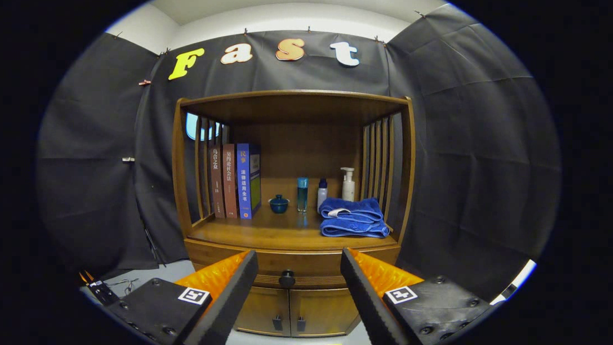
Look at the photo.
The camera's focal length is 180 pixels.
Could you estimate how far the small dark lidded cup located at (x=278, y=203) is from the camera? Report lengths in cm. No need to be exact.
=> Approximately 59 centimeters.
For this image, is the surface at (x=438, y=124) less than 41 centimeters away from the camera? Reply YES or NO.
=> NO.
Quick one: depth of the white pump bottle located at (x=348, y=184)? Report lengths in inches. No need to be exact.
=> Around 24 inches.
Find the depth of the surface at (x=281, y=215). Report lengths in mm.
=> The camera is 598 millimeters from the surface at (x=281, y=215).
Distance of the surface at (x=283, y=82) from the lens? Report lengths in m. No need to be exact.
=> The surface at (x=283, y=82) sits about 1.00 meters away.
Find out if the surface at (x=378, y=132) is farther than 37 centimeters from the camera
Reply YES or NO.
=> YES.
